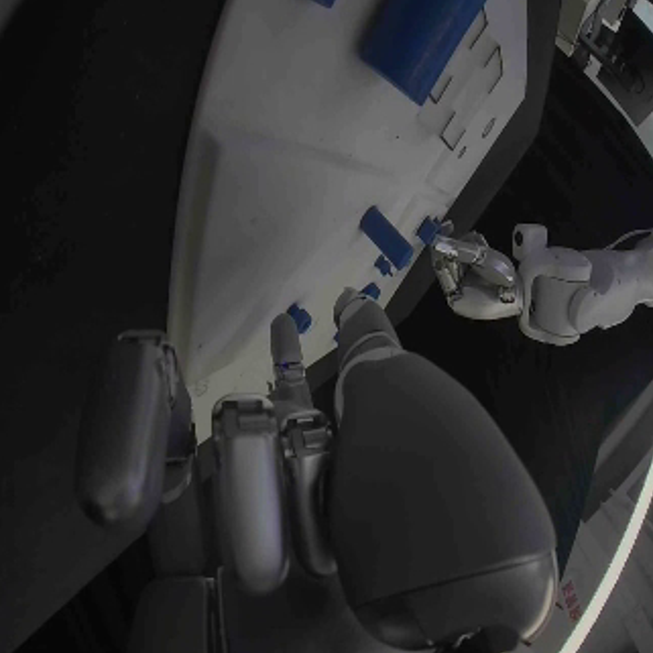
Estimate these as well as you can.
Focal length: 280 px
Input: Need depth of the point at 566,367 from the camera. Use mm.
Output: Approximately 671 mm.
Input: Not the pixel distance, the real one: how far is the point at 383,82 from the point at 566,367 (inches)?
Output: I get 37.4 in.
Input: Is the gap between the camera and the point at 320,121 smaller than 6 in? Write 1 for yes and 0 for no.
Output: 1
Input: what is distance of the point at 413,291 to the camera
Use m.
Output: Close to 0.601 m.
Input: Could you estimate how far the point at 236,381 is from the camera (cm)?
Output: Approximately 21.1 cm.
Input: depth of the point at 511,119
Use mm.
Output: Its depth is about 304 mm.
